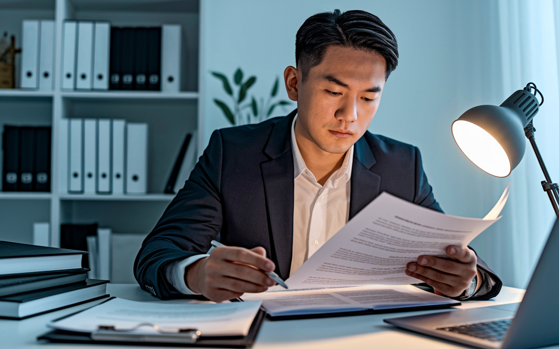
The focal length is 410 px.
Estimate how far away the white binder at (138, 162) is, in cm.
205.5
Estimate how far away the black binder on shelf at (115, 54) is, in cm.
204.5
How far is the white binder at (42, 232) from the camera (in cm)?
204.3
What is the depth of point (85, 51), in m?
2.029
